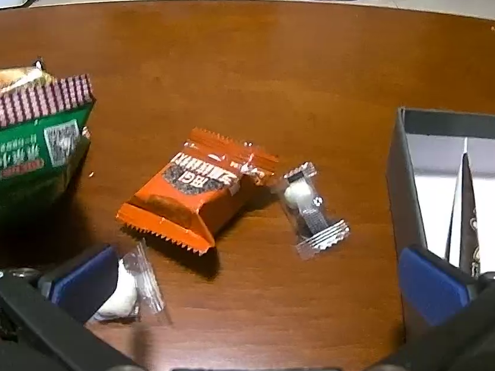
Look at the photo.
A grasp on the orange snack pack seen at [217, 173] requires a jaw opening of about 4.7 cm.
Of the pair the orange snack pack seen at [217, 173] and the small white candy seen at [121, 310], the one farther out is the orange snack pack.
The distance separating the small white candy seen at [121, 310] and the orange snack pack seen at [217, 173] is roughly 8.9 cm.
